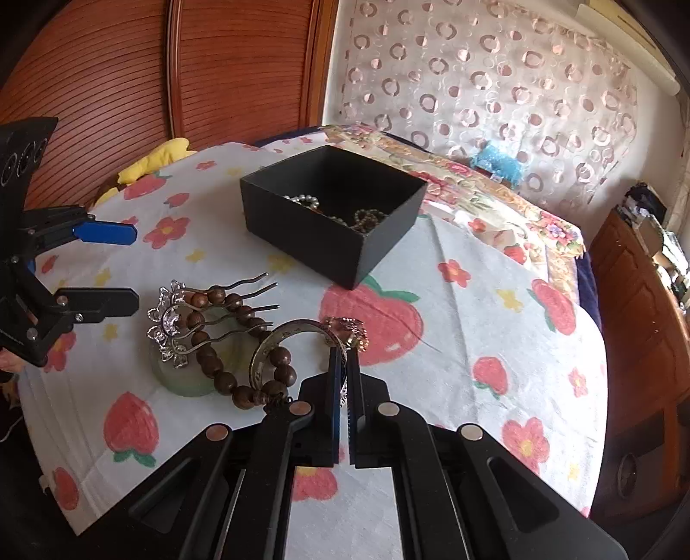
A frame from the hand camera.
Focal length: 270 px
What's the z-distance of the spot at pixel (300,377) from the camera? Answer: 0.159 m.
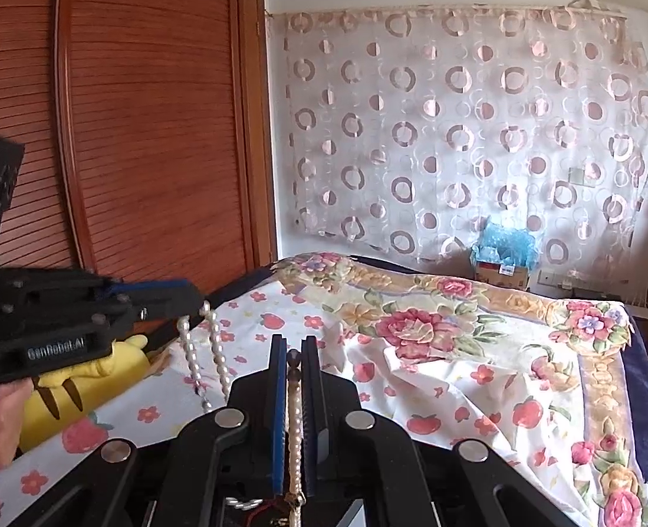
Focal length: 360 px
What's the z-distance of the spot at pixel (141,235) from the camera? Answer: 0.984 m.
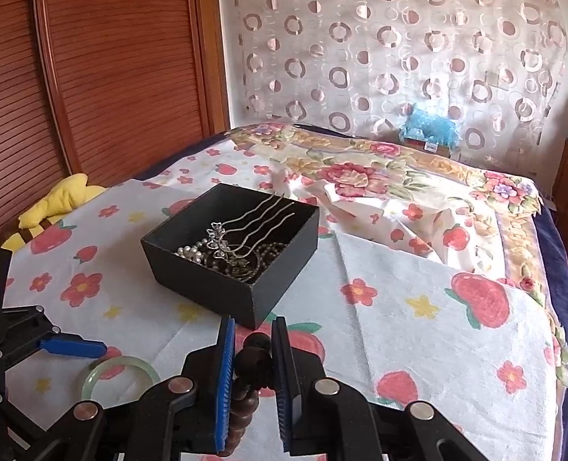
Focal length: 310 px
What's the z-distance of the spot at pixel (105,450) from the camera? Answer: 0.054 m.
